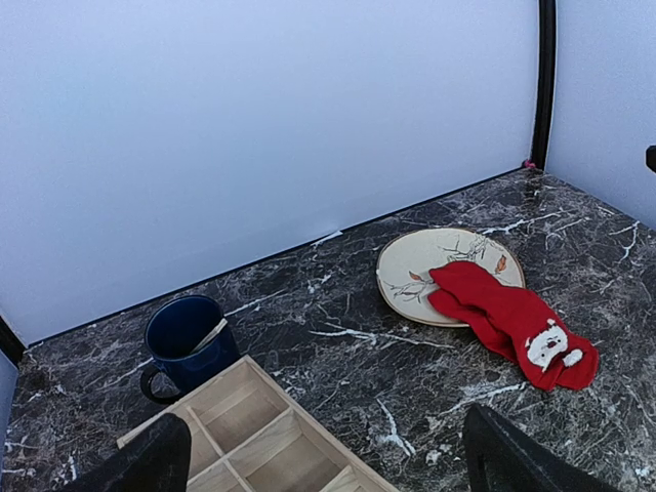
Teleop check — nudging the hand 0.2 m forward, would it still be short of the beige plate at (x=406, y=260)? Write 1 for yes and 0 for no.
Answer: 1
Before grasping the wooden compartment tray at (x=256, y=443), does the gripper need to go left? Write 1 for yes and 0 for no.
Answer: 1
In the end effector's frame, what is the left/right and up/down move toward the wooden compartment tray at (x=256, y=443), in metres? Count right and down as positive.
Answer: [-0.055, +0.172]
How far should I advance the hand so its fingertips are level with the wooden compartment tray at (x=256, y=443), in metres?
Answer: 0.111
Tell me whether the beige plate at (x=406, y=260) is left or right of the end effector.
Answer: right
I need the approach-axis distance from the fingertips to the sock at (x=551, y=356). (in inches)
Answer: 6.7
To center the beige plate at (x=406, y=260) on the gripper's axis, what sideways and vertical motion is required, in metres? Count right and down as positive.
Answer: [+0.118, +0.127]
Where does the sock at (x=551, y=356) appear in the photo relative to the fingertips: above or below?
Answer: above
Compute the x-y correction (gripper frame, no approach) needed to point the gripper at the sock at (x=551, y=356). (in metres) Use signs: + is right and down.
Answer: [+0.244, +0.145]
